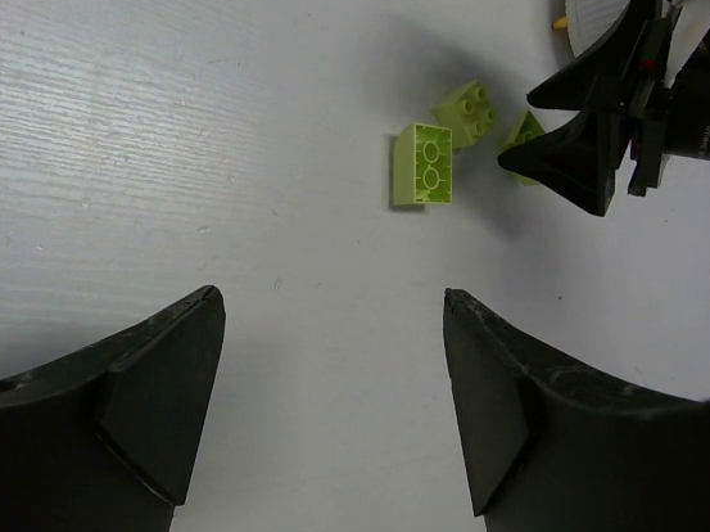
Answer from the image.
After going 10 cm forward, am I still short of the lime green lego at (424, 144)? Yes.
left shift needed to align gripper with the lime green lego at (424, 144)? No.
